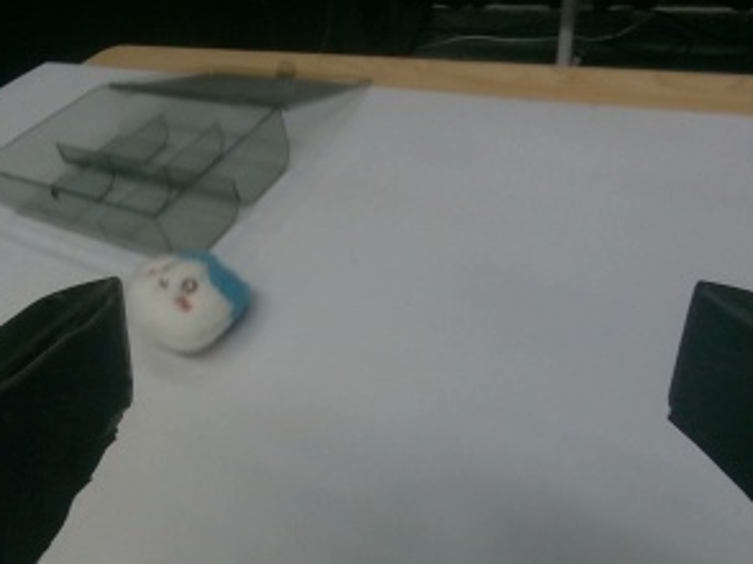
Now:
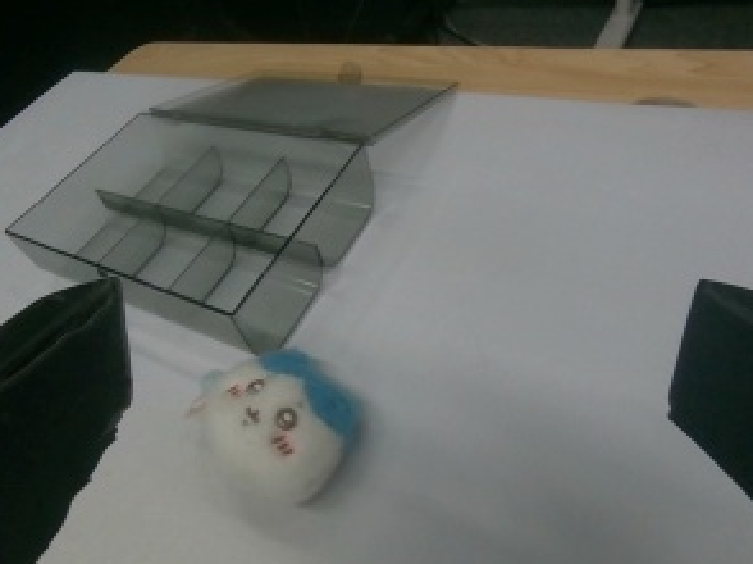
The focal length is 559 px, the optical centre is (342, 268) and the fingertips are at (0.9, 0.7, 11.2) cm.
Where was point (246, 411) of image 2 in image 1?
[158, 281]
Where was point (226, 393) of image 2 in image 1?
[146, 271]
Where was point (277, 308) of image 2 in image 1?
[199, 231]
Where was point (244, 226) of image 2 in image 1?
[178, 168]
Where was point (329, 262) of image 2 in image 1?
[245, 201]
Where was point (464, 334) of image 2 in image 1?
[346, 250]
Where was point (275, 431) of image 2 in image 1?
[179, 294]
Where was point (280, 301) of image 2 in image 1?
[202, 226]
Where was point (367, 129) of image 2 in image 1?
[284, 99]
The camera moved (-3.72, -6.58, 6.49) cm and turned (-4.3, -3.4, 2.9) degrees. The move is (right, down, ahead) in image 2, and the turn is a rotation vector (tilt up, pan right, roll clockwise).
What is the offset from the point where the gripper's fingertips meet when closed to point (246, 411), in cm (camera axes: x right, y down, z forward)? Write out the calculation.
Same point in image 1: (158, 281)
Lens distortion: small
With the camera's turn undone = (158, 281) rotated by (4.3, 3.4, -2.9) degrees = (194, 247)
Disparity in y = 247 - 411 = -164 px
Pixels from centre = 247 - 268 = -21 px
Depth = (focal length * move down - pixels from centre * move ahead) / disparity = (559 * (-6.58) - (-21) * 6.49) / (-164) = (-3678.22 - (-136.29)) / (-164) = -3541.93 / (-164) = 21.6 cm
Right of the camera = (x - centre x) * depth / focal length = (246 - 342) * 21.6 / 559 = -3.7 cm
Down from the camera = (y - centre y) * depth / focal length = (411 - 268) * 21.6 / 559 = 5.5 cm
Offset = (right, down, depth) - fingertips = (-3.7, 5.5, 21.6) - (0.9, 0.7, 11.2) = (-4.6, 4.8, 10.4) cm
Would closing now pinch that exact spot? no
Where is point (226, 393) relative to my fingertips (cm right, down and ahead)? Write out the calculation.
Same point in image 1: (146, 271)
Lens distortion: small
With the camera's turn undone = (146, 271) rotated by (4.3, 3.4, -2.9) degrees = (182, 238)
Disparity in y = 238 - 393 = -155 px
Pixels from centre = 238 - 268 = -30 px
Depth = (focal length * move down - pixels from centre * move ahead) / disparity = (559 * (-6.58) - (-30) * 6.49) / (-155) = (-3678.22 - (-194.7)) / (-155) = -3483.52 / (-155) = 22.5 cm
Right of the camera = (x - centre x) * depth / focal length = (226 - 342) * 22.5 / 559 = -4.7 cm
Down from the camera = (y - centre y) * depth / focal length = (393 - 268) * 22.5 / 559 = 5.0 cm
Offset = (right, down, depth) - fingertips = (-4.7, 5.0, 22.5) - (0.9, 0.7, 11.2) = (-5.6, 4.3, 11.3) cm
Would closing now pinch that exact spot? no
